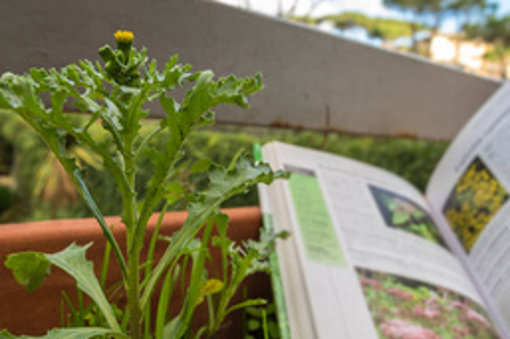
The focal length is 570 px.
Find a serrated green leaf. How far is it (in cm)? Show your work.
Pixel: (209, 209)
Edge pixels: (143, 298), (253, 163)
Apparent size = √((253 − 143)² + (298 − 163)²) = 174 px
Physical size ≈ 10.1 cm
Distance from the camera = focal length × physical size / apparent size = 570 × 10.1 / 174 = 33.1 cm
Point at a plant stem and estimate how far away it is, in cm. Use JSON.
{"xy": [133, 314], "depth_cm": 33.9}
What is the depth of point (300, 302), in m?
0.461
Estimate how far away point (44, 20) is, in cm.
50.3
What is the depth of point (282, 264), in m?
0.499
